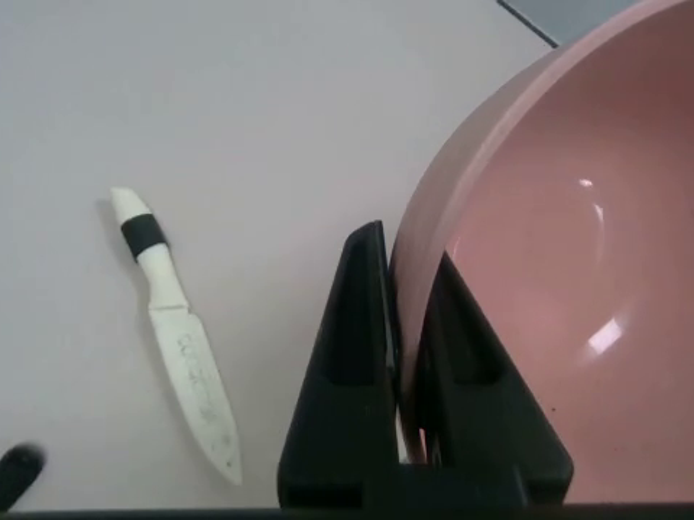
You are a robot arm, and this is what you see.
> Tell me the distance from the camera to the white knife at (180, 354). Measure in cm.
28.3 cm or so.
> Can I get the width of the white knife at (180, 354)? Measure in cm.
It measures about 2.8 cm.
